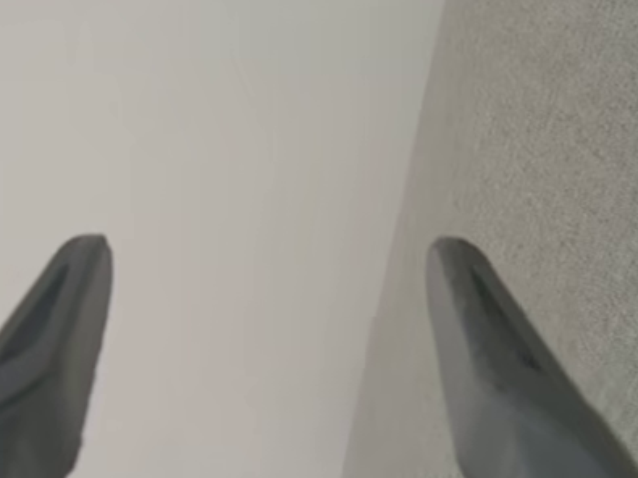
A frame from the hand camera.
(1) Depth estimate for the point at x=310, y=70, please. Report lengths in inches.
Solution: 25.2 inches.
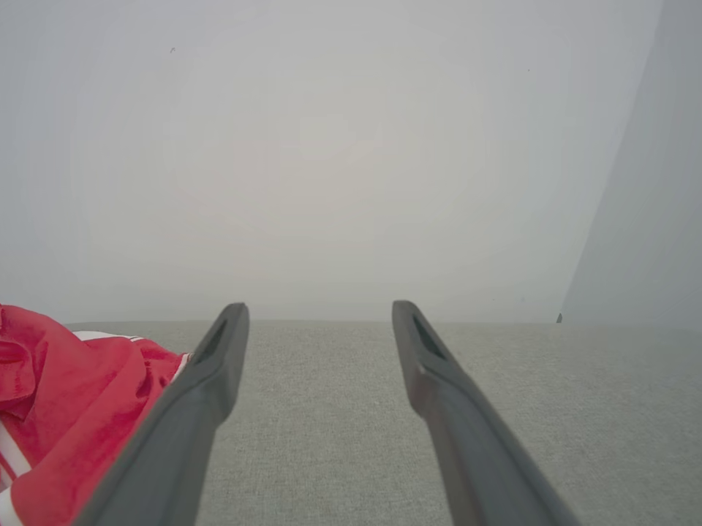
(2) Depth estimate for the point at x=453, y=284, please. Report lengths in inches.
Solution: 28.4 inches.
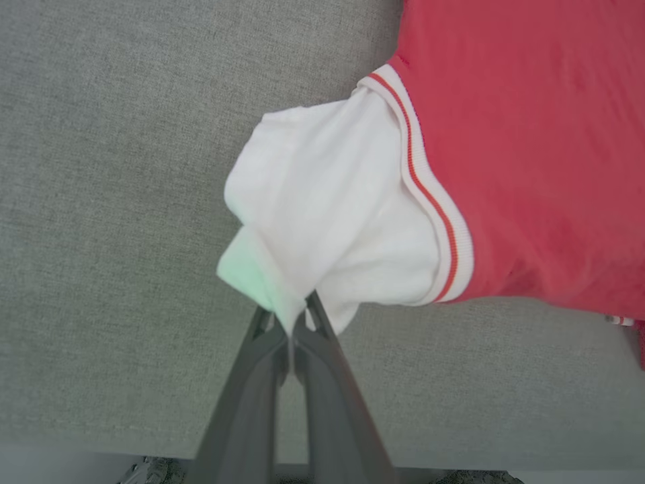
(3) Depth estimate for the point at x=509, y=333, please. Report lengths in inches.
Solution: 8.0 inches.
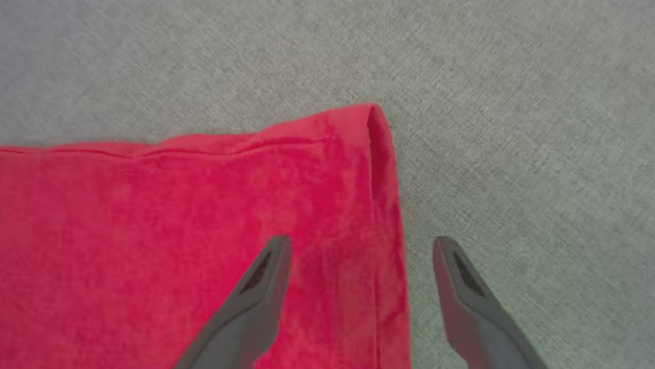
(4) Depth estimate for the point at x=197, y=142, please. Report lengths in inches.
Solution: 5.8 inches.
